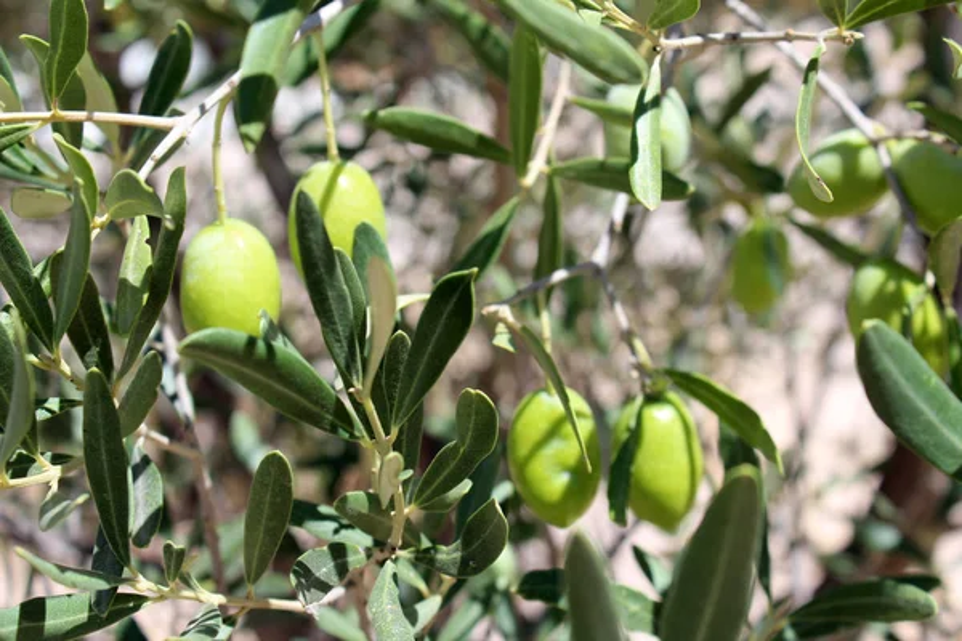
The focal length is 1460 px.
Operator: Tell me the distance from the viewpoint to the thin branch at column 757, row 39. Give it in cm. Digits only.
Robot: 26.4
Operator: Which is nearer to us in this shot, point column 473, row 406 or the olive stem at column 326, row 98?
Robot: point column 473, row 406
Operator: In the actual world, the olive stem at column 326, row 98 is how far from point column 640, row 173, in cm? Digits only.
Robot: 6.8
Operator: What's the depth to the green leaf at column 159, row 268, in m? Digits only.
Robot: 0.252
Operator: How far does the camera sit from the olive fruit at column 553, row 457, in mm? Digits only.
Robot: 280
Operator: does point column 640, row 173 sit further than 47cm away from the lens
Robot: Nope
